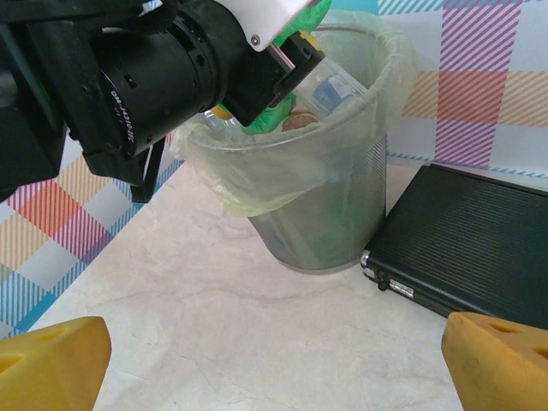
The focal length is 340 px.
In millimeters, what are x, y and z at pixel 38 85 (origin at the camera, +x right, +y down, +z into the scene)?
(-94, -50, 136)

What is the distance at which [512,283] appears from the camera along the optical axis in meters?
0.375

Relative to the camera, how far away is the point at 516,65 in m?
0.449

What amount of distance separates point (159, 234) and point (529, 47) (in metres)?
0.687

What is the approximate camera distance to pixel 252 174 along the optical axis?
341mm

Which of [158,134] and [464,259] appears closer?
[158,134]

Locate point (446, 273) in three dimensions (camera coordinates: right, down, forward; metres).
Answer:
(0.214, 0.081, 0.406)

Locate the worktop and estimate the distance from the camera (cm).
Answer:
(215, 318), 53.9 cm

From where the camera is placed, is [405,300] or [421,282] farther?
[405,300]

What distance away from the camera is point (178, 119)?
0.176 m

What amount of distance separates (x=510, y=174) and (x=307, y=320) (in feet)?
1.384

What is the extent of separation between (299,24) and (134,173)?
15.0cm

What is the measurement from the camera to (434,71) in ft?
1.676

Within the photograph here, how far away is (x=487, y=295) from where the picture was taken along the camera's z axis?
1.232 feet

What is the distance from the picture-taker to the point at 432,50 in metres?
0.490

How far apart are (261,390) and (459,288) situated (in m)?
0.282

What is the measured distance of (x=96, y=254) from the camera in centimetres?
79.2

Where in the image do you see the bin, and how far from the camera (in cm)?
[330, 215], 42.0 cm

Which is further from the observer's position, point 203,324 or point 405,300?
point 203,324

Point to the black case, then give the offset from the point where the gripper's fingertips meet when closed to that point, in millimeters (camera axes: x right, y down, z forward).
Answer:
(479, 241), offset (262, 8, 326)
